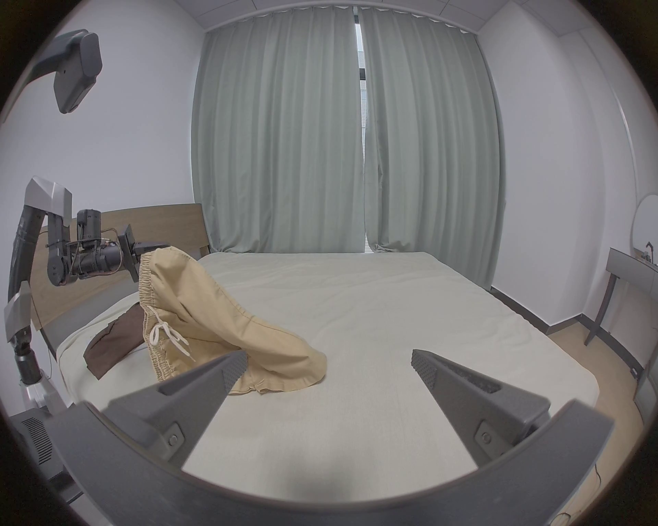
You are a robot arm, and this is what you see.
Of the spot at pixel (317, 342) and the spot at pixel (419, 274), which lies nearer to the camera? Reply in plain English. Should be the spot at pixel (317, 342).
How much depth separates the spot at pixel (317, 99) from the spot at pixel (458, 214)? Reply in plain English. Just about 18.1 cm.
Find the real distance, not the image one, between the spot at pixel (419, 274) and the spot at pixel (221, 305). Reply in plain English. Around 99.4 cm, point to point.
What's the depth to the spot at pixel (461, 302)? Reply in plain English. Somewhere near 63.7 cm.
Estimate the distance between the camera and the spot at pixel (196, 209). Reply in plain English. Somewhere near 129.7 cm.
Tell me how far it is between the spot at pixel (317, 99) and the spot at pixel (196, 209). Reply in plain English. Just about 136.8 cm.
How far back from the lens is the spot at pixel (221, 305)? Reply in plain English. 28.7 cm from the camera.
